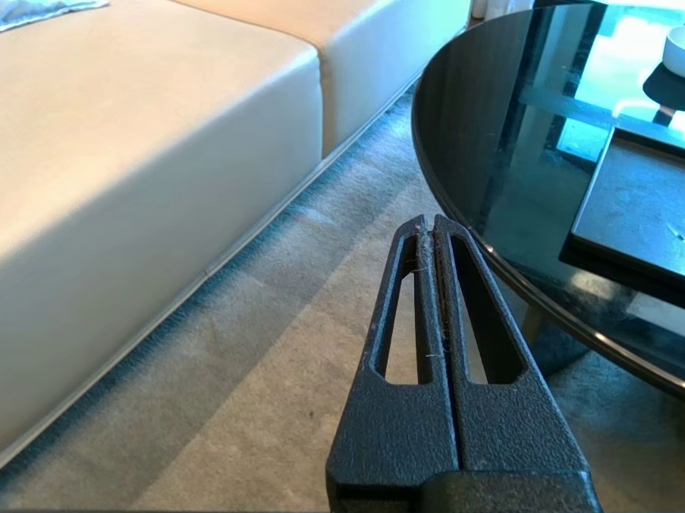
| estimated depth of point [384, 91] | 127 cm |
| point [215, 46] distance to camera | 90 cm |
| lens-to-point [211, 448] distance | 84 cm |
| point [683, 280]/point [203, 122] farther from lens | point [203, 122] |
